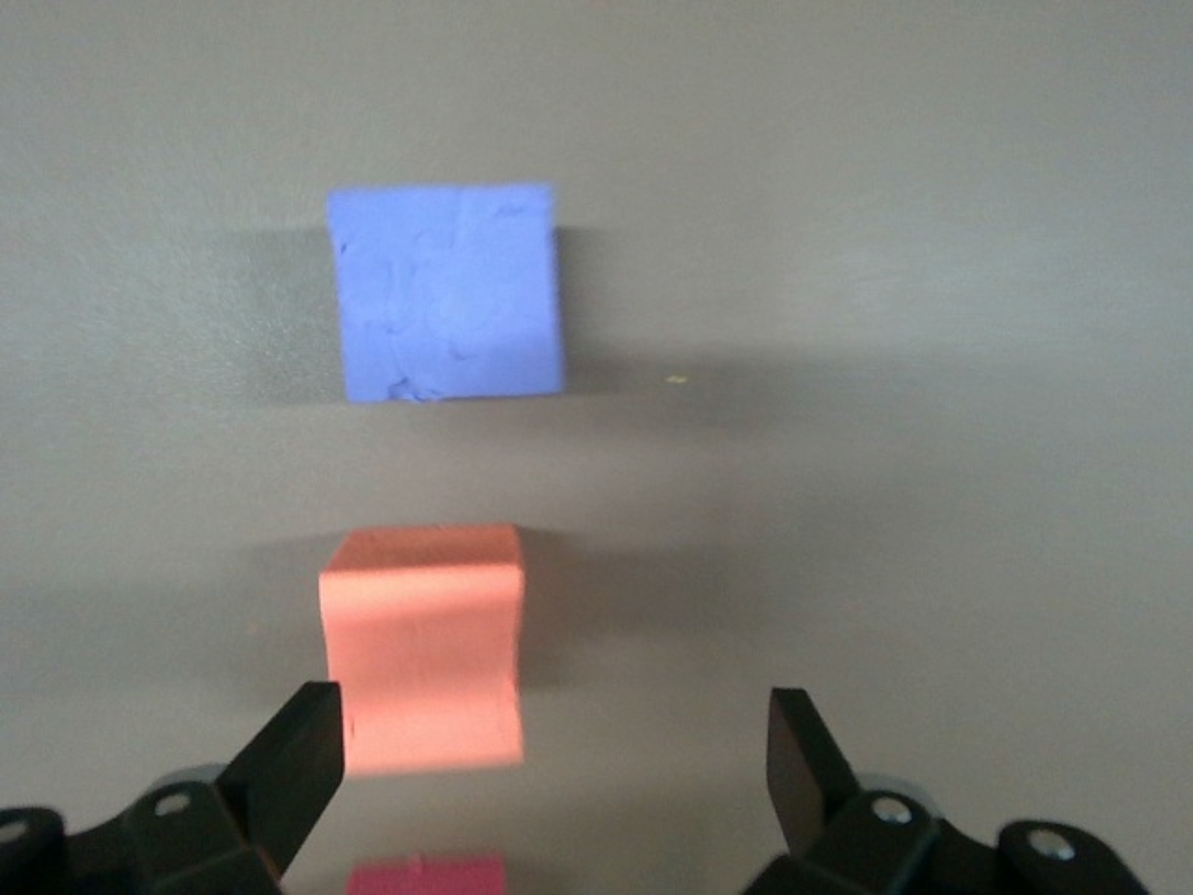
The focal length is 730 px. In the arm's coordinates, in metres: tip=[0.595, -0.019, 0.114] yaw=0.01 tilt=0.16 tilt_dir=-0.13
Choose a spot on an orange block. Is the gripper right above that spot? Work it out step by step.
Orange block: pixel (424, 647)
Spot straight below the gripper: (526, 583)
Error right in the image ≈ -0.035 m
Error up in the image ≈ 0.000 m
Image right, in the arm's axes = (cos(yaw), sin(yaw)) = (cos(0.01), sin(0.01)) = (1.000, 0.010)
Image up, in the arm's axes = (-sin(yaw), cos(yaw)) = (-0.010, 1.000)
Move = error right × image right + error up × image up = -0.035 × (1.000, 0.010) + 0.000 × (-0.010, 1.000) = (-0.035, 0.000) m
Goal = tip + move = (0.595, -0.019) + (-0.035, 0.000) = (0.560, -0.019) m
Distance to move = √((-0.035)² + 0.000²) = 0.035 m
Lined up (within 0.02 m)? 0.035 ≥ 0.02, so no
